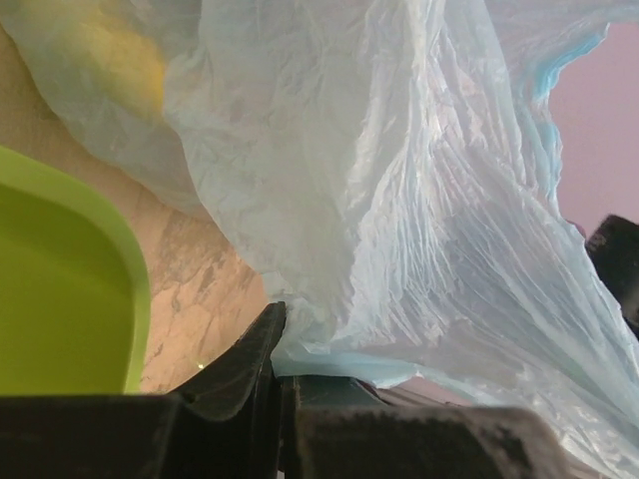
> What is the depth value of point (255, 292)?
0.416 metres
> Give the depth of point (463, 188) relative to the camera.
0.108 metres
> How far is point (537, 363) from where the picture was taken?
0.104 metres
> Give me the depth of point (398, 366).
0.096 metres
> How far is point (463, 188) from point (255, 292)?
0.330 metres
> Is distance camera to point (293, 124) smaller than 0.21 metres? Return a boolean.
true
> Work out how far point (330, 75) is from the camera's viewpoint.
0.102 metres
